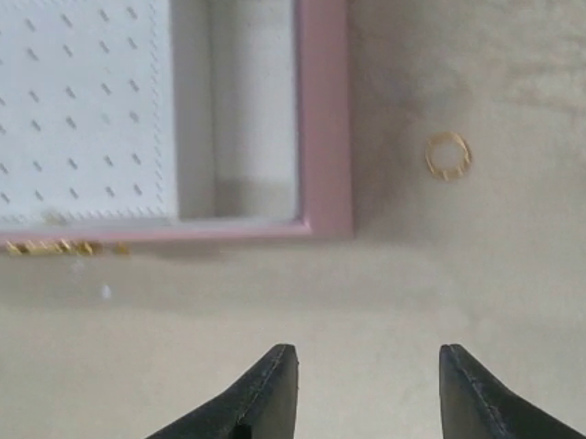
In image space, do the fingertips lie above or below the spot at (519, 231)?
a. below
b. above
a

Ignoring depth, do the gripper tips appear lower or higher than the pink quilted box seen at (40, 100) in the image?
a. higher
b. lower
b

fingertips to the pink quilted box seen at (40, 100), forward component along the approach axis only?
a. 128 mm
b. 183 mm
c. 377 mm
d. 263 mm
a

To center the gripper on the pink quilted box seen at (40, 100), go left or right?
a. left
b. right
a

